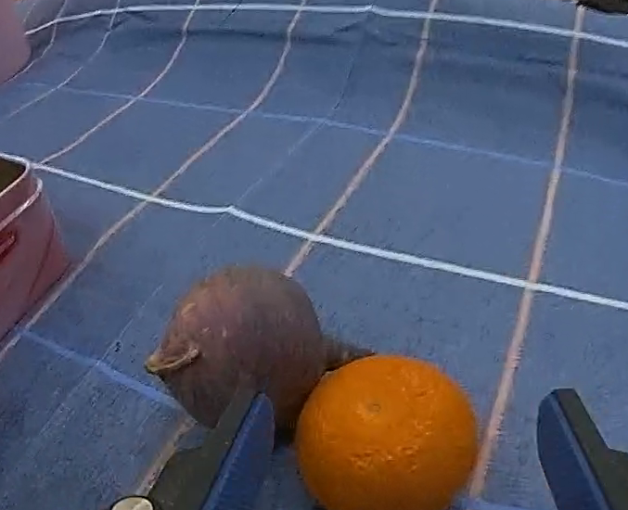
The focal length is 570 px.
Would you say the purple passion fruit at pixel (x=248, y=345) is behind pixel (x=97, y=278), depth-wise, from the camera's view? True or false? False
Would you say pixel (x=160, y=263) is behind pixel (x=48, y=90), depth-wise, from the camera's view? True or false? False
Would you say pixel (x=498, y=82) is behind pixel (x=301, y=257), depth-wise, from the camera's view? True or false? True
